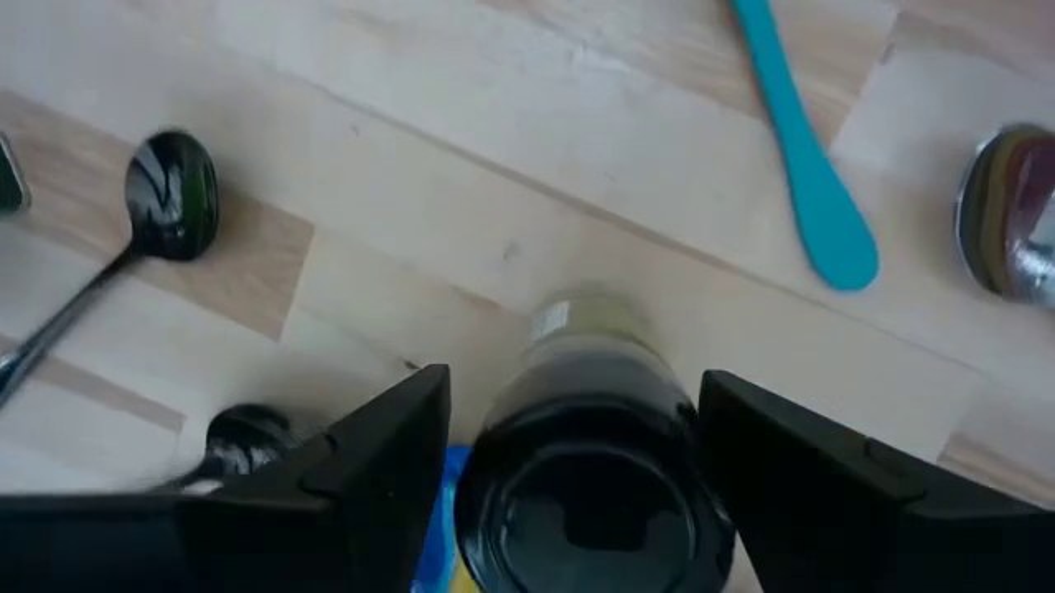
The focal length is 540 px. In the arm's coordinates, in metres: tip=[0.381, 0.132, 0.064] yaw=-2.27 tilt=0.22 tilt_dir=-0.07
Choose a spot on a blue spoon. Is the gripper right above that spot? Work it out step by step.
Blue spoon: pixel (803, 150)
Going straight down, the gripper lands at: (580, 391)
Gap right in the picture ≈ 0.064 m
Gap up in the picture ≈ 0.054 m
Picture right, in the arm's axes = (cos(yaw), sin(yaw)) = (cos(-2.27), sin(-2.27)) = (-0.644, -0.765)
Picture up, in the arm's axes = (-sin(yaw), cos(yaw)) = (0.765, -0.644)
Move = gap right × picture right + gap up × picture up = 0.064 × (-0.644, -0.765) + 0.054 × (0.765, -0.644) = (0.000, -0.084) m
Goal = tip + move = (0.381, 0.132) + (0.000, -0.084) = (0.381, 0.048) m
Length of the move = √(0.000² + (-0.084)²) = 0.084 m
Lined up (within 0.02 m)? 0.084 ≥ 0.02, so no
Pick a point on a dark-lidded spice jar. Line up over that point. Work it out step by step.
Dark-lidded spice jar: pixel (586, 480)
Going straight down, the gripper lands at: (580, 391)
Gap right in the picture ≈ 0.003 m
Gap up in the picture ≈ -0.003 m
Picture right, in the arm's axes = (cos(yaw), sin(yaw)) = (cos(-2.27), sin(-2.27)) = (-0.644, -0.765)
Picture up, in the arm's axes = (-sin(yaw), cos(yaw)) = (0.765, -0.644)
Move = gap right × picture right + gap up × picture up = 0.003 × (-0.644, -0.765) + (-0.003) × (0.765, -0.644) = (-0.004, 0.000) m
Goal = tip + move = (0.381, 0.132) + (-0.004, 0.000) = (0.377, 0.132) m
Length of the move = √((-0.004)² + 0.000²) = 0.004 m
Lined up to begin with (within 0.02 m)? 0.004 < 0.02, so yes
